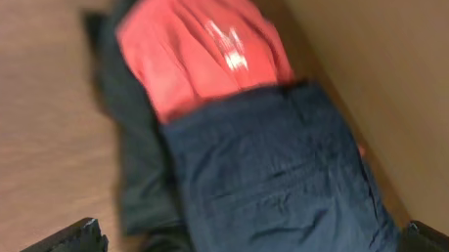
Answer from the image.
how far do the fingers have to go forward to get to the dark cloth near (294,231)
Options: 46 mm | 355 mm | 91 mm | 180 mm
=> 180 mm
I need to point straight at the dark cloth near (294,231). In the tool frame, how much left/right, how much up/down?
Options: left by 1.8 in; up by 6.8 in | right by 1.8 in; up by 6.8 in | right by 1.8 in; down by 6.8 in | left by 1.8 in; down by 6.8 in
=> right by 1.8 in; down by 6.8 in
